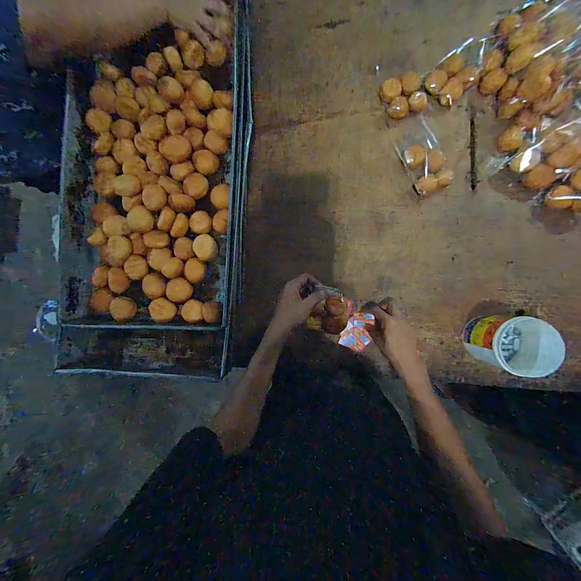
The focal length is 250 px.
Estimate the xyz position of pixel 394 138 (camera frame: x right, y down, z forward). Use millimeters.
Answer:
(258, -379, 628)

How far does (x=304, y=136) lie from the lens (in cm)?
66.0

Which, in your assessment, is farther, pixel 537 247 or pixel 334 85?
pixel 334 85

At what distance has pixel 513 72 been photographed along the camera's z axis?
0.571 meters

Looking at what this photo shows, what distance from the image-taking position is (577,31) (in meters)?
0.526

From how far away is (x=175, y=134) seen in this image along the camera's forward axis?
0.546 meters

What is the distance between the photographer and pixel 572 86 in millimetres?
527

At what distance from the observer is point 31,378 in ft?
1.469

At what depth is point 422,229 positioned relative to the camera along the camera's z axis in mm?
619

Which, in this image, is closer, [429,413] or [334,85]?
[429,413]

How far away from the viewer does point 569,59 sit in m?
0.520

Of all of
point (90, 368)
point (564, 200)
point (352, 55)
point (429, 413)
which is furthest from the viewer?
point (352, 55)

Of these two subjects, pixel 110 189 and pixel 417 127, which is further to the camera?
pixel 417 127

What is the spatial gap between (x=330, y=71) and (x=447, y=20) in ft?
1.027

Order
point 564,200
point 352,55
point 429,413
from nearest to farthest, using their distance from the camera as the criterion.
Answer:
point 429,413, point 564,200, point 352,55

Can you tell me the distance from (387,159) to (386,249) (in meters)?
0.226

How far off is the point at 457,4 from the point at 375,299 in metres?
0.781

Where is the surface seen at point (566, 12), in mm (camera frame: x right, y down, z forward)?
(604, -609, 552)

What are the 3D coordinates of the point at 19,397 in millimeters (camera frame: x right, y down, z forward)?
(-449, 177, 418)

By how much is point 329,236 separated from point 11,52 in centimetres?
70.4

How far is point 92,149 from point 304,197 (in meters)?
0.490

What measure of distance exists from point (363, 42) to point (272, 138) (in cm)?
34.5

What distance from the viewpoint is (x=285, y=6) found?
0.675 m
